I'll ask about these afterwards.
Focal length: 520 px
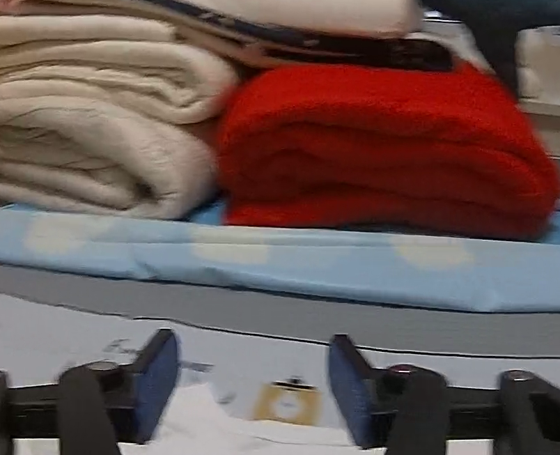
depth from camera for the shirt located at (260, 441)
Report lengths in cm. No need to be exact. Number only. 44
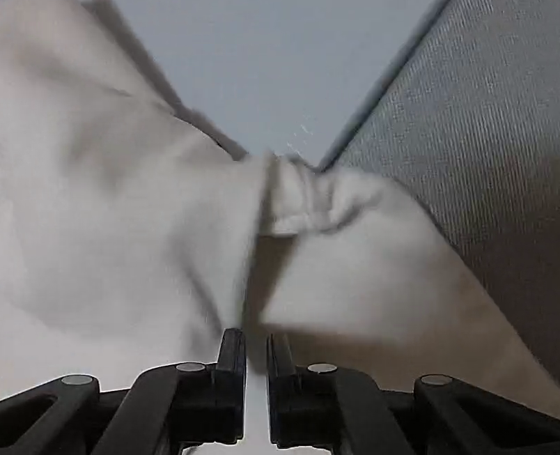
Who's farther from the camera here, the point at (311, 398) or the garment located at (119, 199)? garment located at (119, 199)
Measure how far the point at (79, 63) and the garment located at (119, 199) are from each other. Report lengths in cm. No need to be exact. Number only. 6
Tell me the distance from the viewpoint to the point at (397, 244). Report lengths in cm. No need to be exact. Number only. 16
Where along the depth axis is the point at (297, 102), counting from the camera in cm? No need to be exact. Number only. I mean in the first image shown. 75
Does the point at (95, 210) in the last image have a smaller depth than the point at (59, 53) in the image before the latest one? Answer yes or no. Yes.
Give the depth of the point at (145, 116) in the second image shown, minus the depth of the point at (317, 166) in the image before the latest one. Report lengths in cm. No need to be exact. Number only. -63
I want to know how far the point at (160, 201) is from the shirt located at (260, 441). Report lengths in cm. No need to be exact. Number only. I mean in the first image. 48
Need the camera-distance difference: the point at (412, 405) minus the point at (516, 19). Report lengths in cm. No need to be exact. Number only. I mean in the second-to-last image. -72
